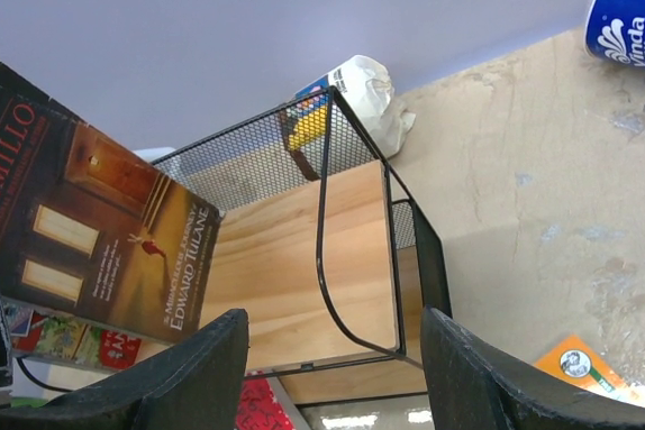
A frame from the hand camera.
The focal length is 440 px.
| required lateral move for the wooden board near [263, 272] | left |
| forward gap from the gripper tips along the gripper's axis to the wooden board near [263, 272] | 14 centimeters |
